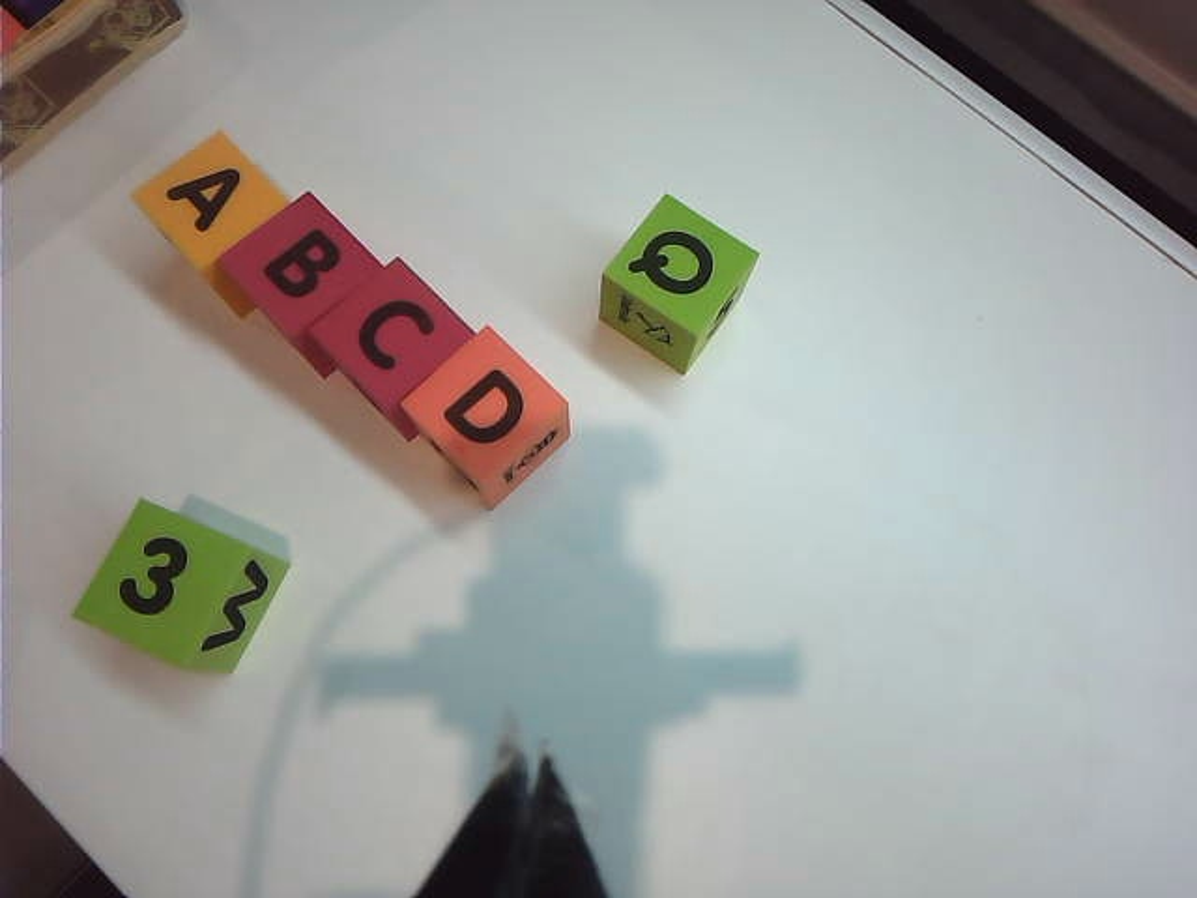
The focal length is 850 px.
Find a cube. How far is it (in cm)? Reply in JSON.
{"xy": [676, 279], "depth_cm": 37.5}
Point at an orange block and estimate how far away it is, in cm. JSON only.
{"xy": [214, 197], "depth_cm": 37.6}
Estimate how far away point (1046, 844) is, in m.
0.366
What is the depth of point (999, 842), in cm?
36.6
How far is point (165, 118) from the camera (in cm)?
44.2
